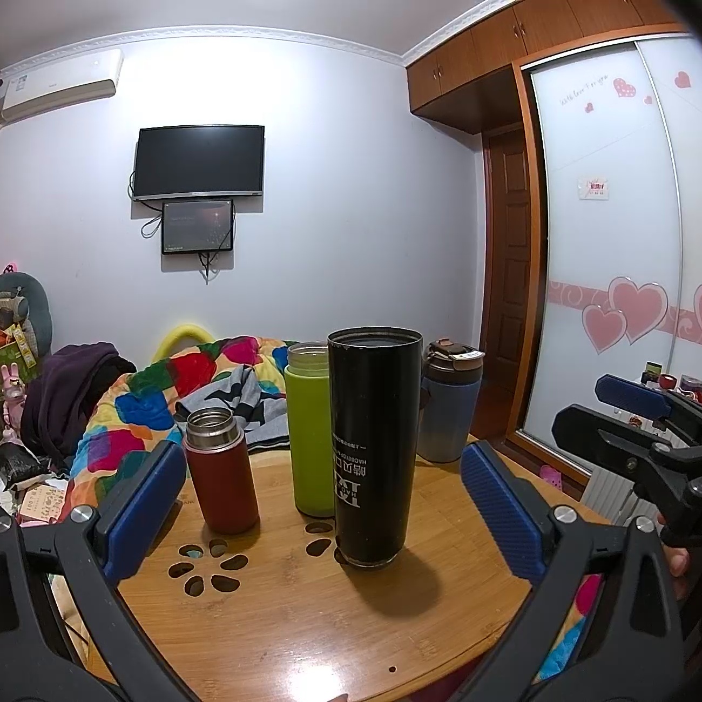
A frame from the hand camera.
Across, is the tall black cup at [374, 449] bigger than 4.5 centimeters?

Yes

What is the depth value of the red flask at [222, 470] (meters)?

Approx. 0.272 meters

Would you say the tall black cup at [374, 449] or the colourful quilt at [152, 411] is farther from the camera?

The colourful quilt

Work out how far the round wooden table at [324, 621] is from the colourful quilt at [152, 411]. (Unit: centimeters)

Approx. 72.9 centimeters

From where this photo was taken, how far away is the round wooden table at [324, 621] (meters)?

Approx. 0.194 meters

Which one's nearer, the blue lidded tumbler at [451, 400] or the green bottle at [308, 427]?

The green bottle

